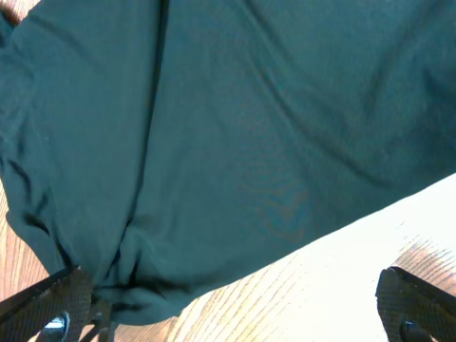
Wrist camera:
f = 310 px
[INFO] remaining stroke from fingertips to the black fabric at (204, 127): 0.220 m
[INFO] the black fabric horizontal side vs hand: Left
